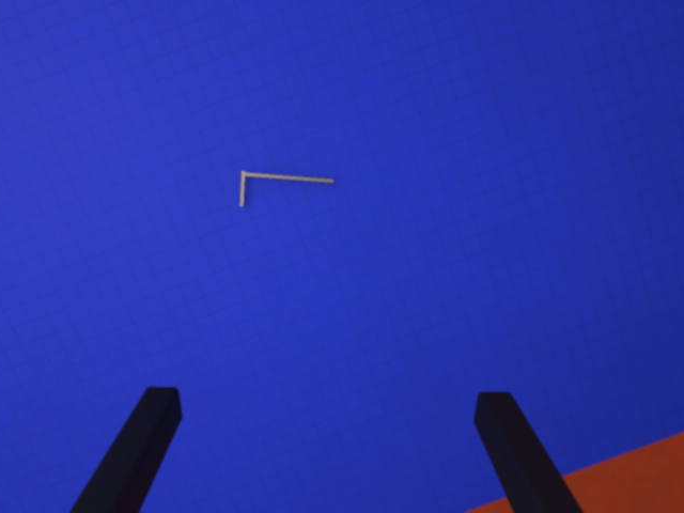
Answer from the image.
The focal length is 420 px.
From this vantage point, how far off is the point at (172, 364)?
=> 0.237 m.
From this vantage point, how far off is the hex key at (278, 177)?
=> 0.227 m.
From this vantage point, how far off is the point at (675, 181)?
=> 0.253 m.
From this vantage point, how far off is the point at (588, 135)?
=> 0.244 m.
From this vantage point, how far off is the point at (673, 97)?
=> 0.246 m.
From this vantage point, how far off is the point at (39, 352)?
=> 0.229 m.
